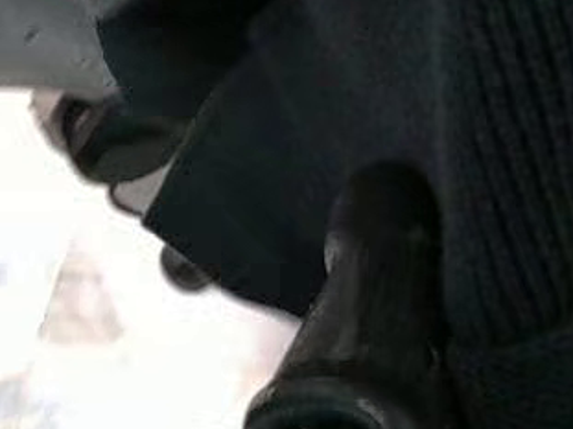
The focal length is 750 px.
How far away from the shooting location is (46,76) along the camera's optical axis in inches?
14.60

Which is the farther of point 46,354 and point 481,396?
point 46,354

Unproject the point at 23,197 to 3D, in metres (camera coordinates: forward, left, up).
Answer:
(0.910, 0.300, 0.021)

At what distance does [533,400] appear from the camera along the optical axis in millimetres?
57

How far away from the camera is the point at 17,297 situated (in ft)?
2.871

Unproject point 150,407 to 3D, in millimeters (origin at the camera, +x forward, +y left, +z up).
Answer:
(799, 135, -196)

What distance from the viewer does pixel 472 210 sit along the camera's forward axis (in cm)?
5.7

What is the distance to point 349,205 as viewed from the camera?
3.08 inches

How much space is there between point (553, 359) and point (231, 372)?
0.749 m

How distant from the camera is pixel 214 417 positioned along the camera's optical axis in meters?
0.778

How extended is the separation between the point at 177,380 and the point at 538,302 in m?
0.769

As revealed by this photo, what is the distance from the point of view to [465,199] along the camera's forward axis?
0.057m

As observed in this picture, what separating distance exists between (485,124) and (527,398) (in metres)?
0.022

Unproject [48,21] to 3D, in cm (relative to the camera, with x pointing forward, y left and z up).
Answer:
(34.6, 10.5, 8.8)

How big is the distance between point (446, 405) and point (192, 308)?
0.771m

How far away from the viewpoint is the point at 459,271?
2.32 inches

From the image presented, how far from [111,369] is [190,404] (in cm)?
9.7

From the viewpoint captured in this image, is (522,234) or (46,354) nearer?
(522,234)

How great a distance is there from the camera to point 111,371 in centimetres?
82.1
